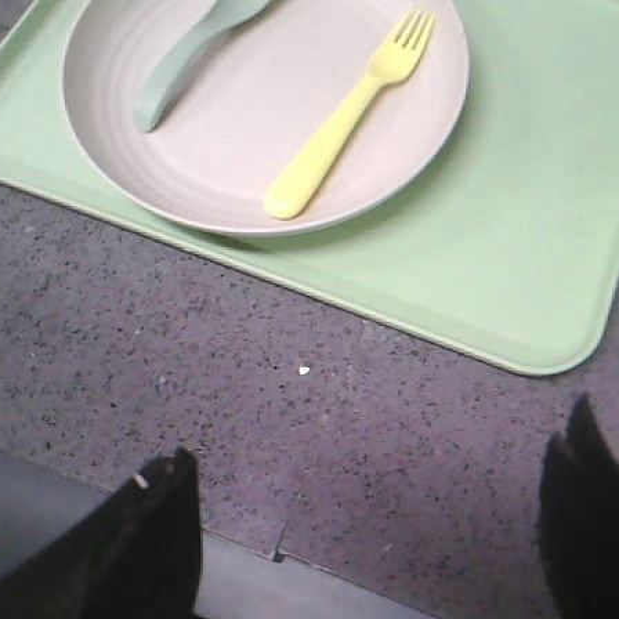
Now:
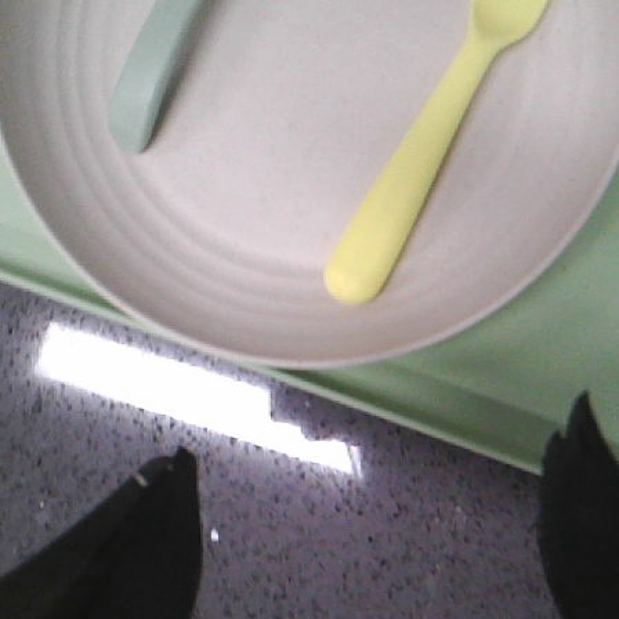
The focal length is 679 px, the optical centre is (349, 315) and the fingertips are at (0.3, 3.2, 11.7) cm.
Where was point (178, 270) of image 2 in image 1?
[165, 194]
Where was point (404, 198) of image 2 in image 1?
[316, 162]
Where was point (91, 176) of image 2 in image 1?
[115, 140]
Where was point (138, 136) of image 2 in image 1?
[149, 118]
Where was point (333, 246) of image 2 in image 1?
[269, 187]
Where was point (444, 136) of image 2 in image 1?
[344, 131]
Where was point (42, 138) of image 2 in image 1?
[89, 122]
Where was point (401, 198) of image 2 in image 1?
[314, 162]
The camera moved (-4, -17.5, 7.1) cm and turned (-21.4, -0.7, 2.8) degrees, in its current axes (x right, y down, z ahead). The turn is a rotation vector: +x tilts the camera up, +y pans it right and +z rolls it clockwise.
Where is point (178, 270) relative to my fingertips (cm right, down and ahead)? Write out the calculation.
In image 1: (165, 194)
Lens distortion: small
Without the rotation = (165, 194) rotated by (21.4, 0.7, -2.8) degrees = (134, -89)
Disparity in y = -89 - 270 = -359 px
Pixels from centre = -89 - 315 = -404 px
Depth = (focal length × move down - pixels from centre × move ahead) / disparity = (679 × (-17.5) - (-404) × 7.1) / (-359) = (-11882.5 - (-2868.4)) / (-359) = -9014.1 / (-359) = 25.1 cm
Right of the camera = (x - centre x) × depth / focal length = (178 - 349) × 25.1 / 679 = -6.3 cm
Down from the camera = (y - centre y) × depth / focal length = (270 - 315) × 25.1 / 679 = -1.7 cm
From the fingertips = (right, down, depth) - fingertips = (-6.3, -1.7, 25.1) - (0.3, 3.2, 11.7) = (-6.6, -4.9, 13.4) cm
Between the fingers? no
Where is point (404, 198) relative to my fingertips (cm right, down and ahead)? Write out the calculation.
In image 1: (316, 162)
Lens distortion: small
Without the rotation = (316, 162) rotated by (21.4, 0.7, -2.8) degrees = (304, -142)
Disparity in y = -142 - 198 = -340 px
Pixels from centre = -142 - 315 = -457 px
Depth = (focal length × move down - pixels from centre × move ahead) / disparity = (679 × (-17.5) - (-457) × 7.1) / (-340) = (-11882.5 - (-3244.7)) / (-340) = -8637.8 / (-340) = 25.4 cm
Right of the camera = (x - centre x) × depth / focal length = (404 - 349) × 25.4 / 679 = 2.1 cm
Down from the camera = (y - centre y) × depth / focal length = (198 - 315) × 25.4 / 679 = -4.4 cm
From the fingertips = (right, down, depth) - fingertips = (2.1, -4.4, 25.4) - (0.3, 3.2, 11.7) = (1.8, -7.6, 13.7) cm
Between the fingers? no
